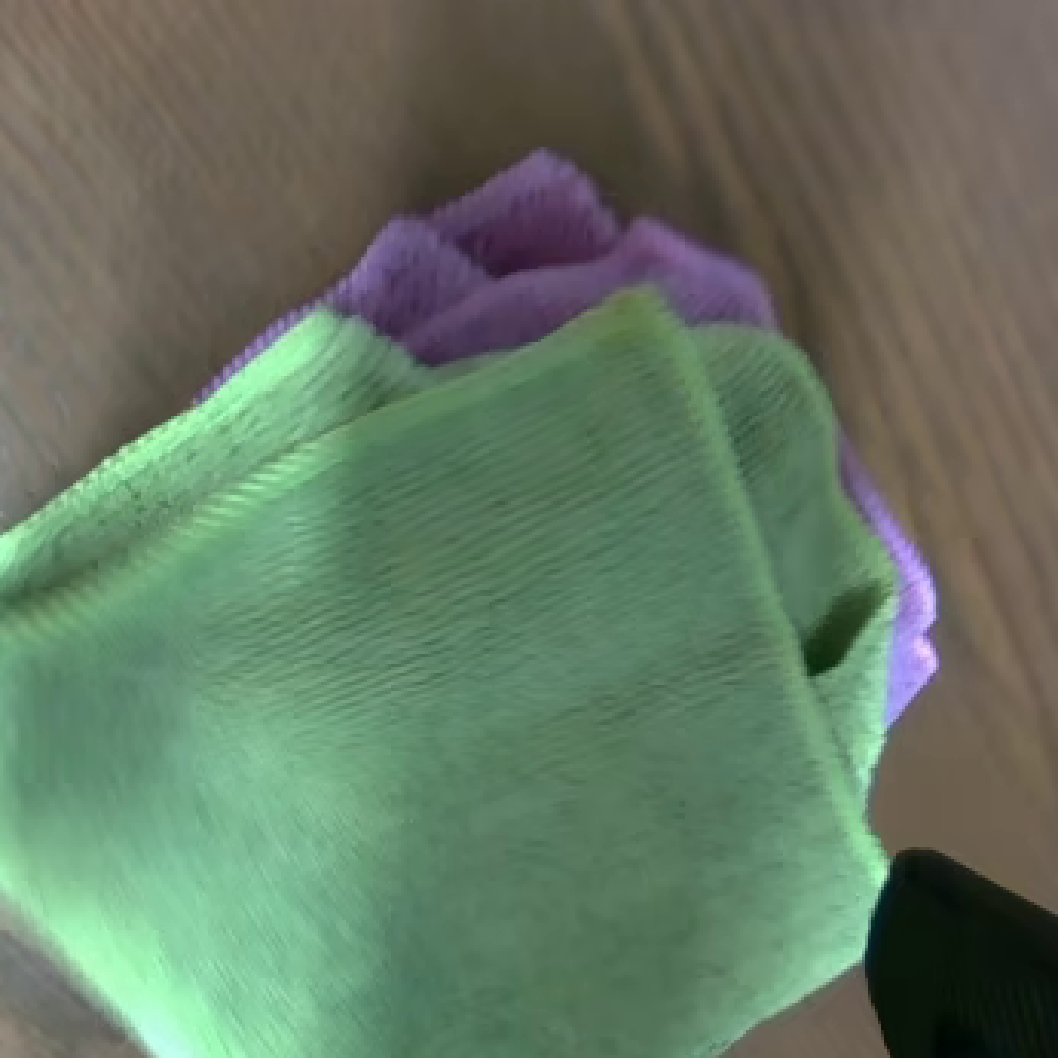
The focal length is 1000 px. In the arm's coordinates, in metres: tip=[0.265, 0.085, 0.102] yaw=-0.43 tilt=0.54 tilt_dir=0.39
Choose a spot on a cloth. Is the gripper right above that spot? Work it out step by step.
Cloth: pixel (368, 717)
Going straight down, the gripper lands at: (235, 739)
Offset right in the image ≈ 0.021 m
Offset up in the image ≈ 0.003 m
Image right, in the arm's axes = (cos(yaw), sin(yaw)) = (cos(-0.43), sin(-0.43)) = (0.909, -0.417)
Image up, in the arm's axes = (-sin(yaw), cos(yaw)) = (0.417, 0.909)
Move = offset right × image right + offset up × image up = 0.021 × (0.909, -0.417) + 0.003 × (0.417, 0.909) = (0.020, -0.006) m
Target = tip + move = (0.265, 0.085) + (0.020, -0.006) = (0.285, 0.079) m
Length of the move = √(0.020² + (-0.006)²) = 0.021 m
Lined up (within 0.02 m)? 0.021 ≥ 0.02, so no
